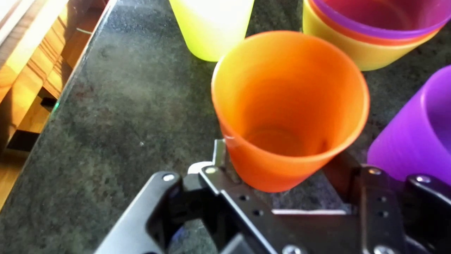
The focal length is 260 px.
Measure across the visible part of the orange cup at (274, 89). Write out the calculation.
True span ≈ 7.7 cm
Edges: (240, 43), (328, 161)
Apparent span = sqrt((328 - 240)^2 + (161 - 43)^2) = 147 px
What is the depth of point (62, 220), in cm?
18.9
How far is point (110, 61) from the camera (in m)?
0.251
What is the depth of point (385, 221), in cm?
8.2
